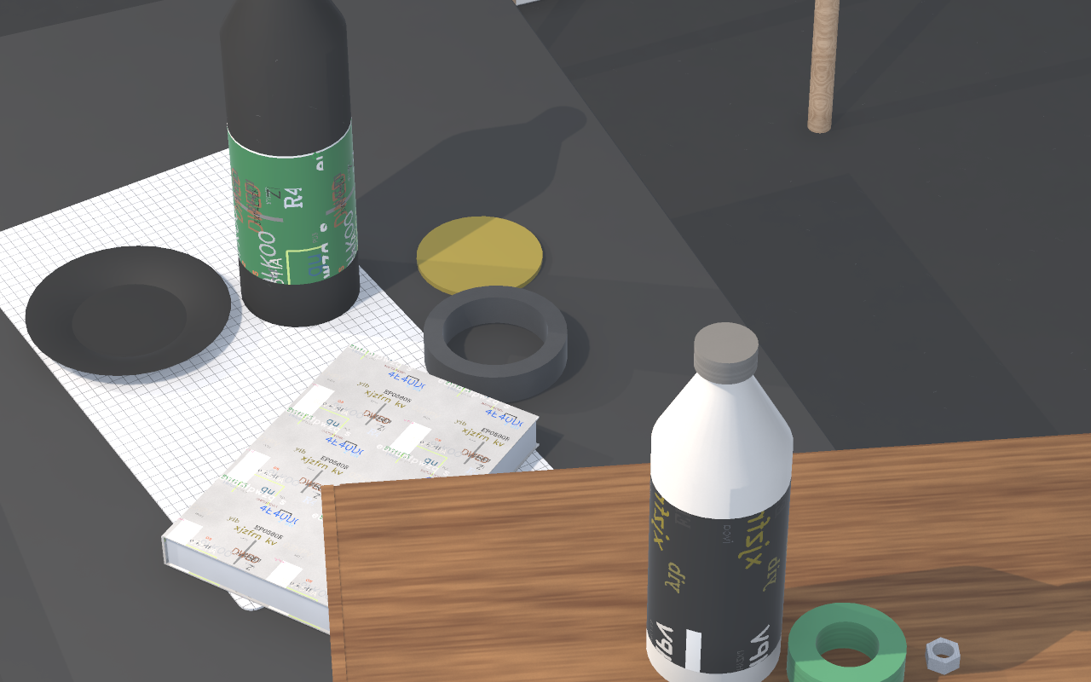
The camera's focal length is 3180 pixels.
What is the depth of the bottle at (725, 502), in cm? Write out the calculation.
Actual size ≈ 6.7 cm
Edge pixels: (649, 500), (788, 504)
Apparent size = √((788 - 649)² + (504 - 500)²) = 139 px
Distance from the camera = focal length · actual size / apparent size = 3180 · 6.7 / 139 = 153.3 cm
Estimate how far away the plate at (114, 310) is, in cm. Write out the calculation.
Actual size ≈ 14.9 cm
Edge pixels: (25, 317), (230, 303)
Apparent size = √((230 - 25)² + (317 - 303)²) = 205 px
Distance from the camera = focal length · actual size / apparent size = 3180 · 14.9 / 205 = 231.1 cm
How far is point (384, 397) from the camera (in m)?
2.218
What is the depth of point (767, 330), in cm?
347.5
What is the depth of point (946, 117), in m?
3.777
